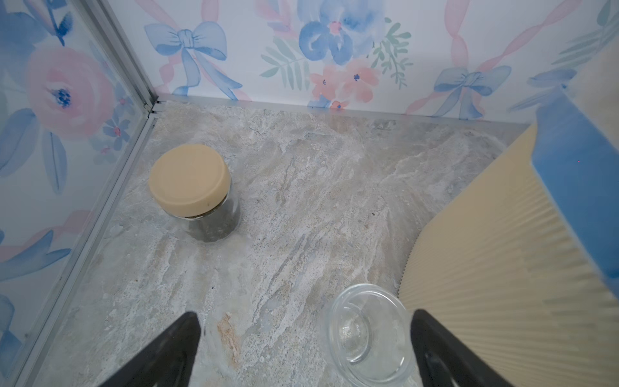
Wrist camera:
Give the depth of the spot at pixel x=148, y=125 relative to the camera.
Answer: About 448 mm
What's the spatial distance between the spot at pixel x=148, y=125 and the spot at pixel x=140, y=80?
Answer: About 91 mm
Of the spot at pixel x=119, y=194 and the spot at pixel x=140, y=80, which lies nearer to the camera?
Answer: The spot at pixel x=119, y=194
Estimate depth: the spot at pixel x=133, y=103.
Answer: About 453 mm
